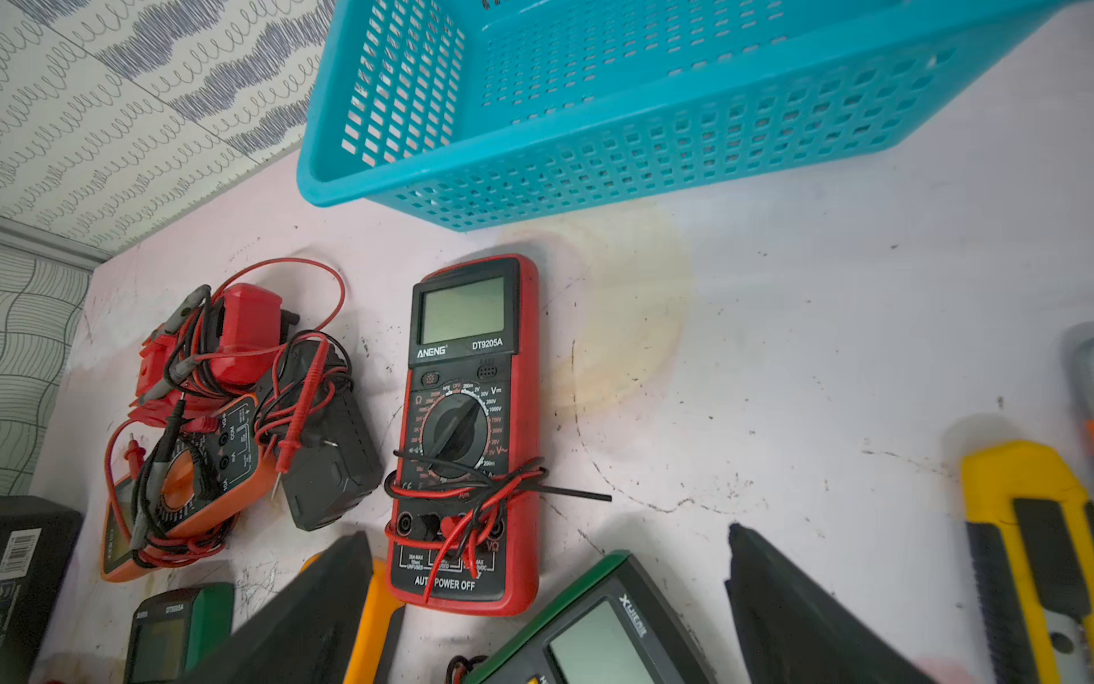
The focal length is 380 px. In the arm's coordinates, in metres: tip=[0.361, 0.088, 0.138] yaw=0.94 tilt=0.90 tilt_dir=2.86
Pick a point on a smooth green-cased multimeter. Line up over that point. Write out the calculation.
Smooth green-cased multimeter: pixel (609, 635)
Spot straight below the gripper: (635, 524)
Gap right in the picture ≈ -0.010 m
Gap up in the picture ≈ -0.042 m
Picture right, in the arm's axes = (cos(yaw), sin(yaw)) = (cos(0.94), sin(0.94)) = (0.590, 0.808)
Picture up, in the arm's axes = (-sin(yaw), cos(yaw)) = (-0.808, 0.590)
Move = gap right * picture right + gap up * picture up = -0.010 * (0.590, 0.808) + (-0.042) * (-0.808, 0.590) = (0.028, -0.033) m
Target = tip + move = (0.361, 0.088) + (0.028, -0.033) = (0.389, 0.055) m
Length of the move = sqrt(0.028^2 + (-0.033)^2) = 0.043 m
Lined up to begin with (within 0.02 m)? 0.043 >= 0.02, so no
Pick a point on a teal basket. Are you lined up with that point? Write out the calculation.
Teal basket: pixel (492, 112)
Spot straight below the gripper: (635, 524)
Gap right in the picture ≈ -0.093 m
Gap up in the picture ≈ 0.291 m
Picture right, in the arm's axes = (cos(yaw), sin(yaw)) = (cos(0.94), sin(0.94)) = (0.590, 0.808)
Picture up, in the arm's axes = (-sin(yaw), cos(yaw)) = (-0.808, 0.590)
Move = gap right * picture right + gap up * picture up = -0.093 * (0.590, 0.808) + 0.291 * (-0.808, 0.590) = (-0.290, 0.097) m
Target = tip + move = (0.361, 0.088) + (-0.290, 0.097) = (0.071, 0.185) m
Length of the move = sqrt((-0.290)^2 + 0.097^2) = 0.306 m
Lined up (within 0.02 m)? 0.306 >= 0.02, so no
